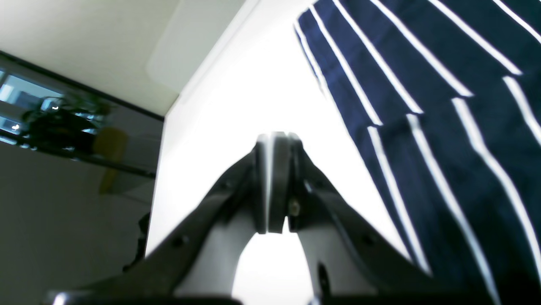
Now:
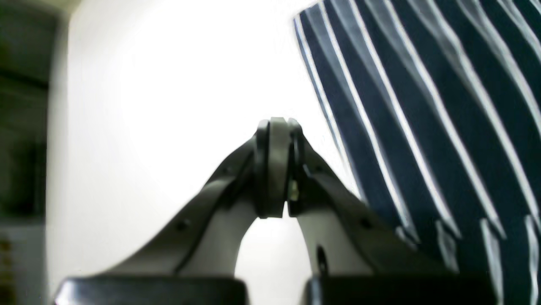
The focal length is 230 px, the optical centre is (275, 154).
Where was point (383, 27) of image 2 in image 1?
moved
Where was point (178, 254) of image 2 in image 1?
on the gripper
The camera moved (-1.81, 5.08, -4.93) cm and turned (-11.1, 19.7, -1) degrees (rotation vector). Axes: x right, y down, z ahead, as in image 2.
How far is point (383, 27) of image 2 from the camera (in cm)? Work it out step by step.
Match in image 1: it moved, so can't triangulate
Depth by eye ≈ 20.4 cm
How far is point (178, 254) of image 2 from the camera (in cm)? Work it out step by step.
Match in image 1: it moves with the camera, so can't triangulate
Depth by eye ≈ 5.5 cm
